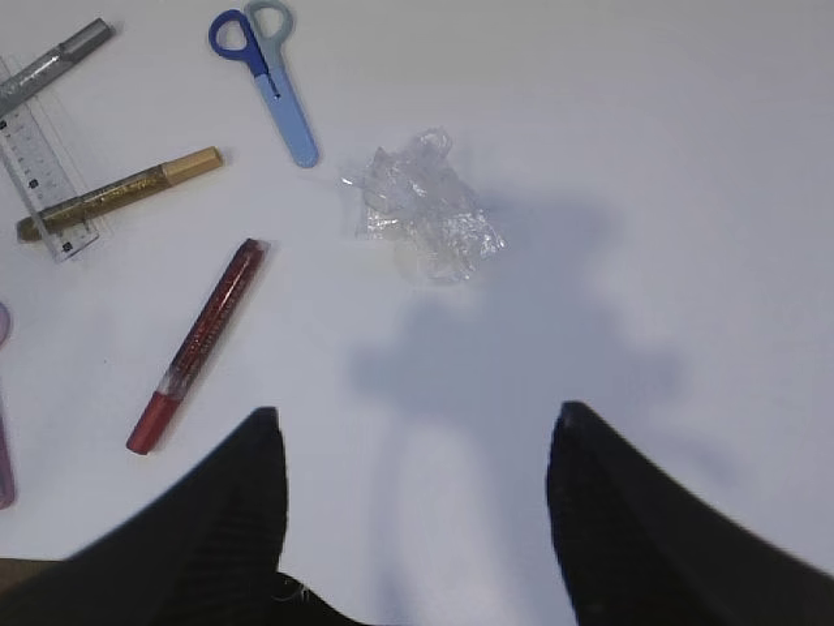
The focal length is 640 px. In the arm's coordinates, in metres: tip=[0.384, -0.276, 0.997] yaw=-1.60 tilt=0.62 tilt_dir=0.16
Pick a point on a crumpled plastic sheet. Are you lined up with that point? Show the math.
Crumpled plastic sheet: at (424, 210)
Spot straight below the gripper: (461, 410)
Error right in the image ≈ -0.018 m
Error up in the image ≈ 0.113 m
Image right, in the arm's axes = (cos(yaw), sin(yaw)) = (cos(-1.60), sin(-1.60)) = (-0.029, -1.000)
Image up, in the arm's axes = (-sin(yaw), cos(yaw)) = (1.000, -0.029)
Move = error right × image right + error up × image up = -0.018 × (-0.029, -1.000) + 0.113 × (1.000, -0.029) = (0.114, 0.015) m
New position = tip + move = (0.384, -0.276) + (0.114, 0.015) = (0.498, -0.261) m
Distance to move = √(0.114² + 0.015²) = 0.115 m
Lined up (within 0.02 m)? 0.115 ≥ 0.02, so no
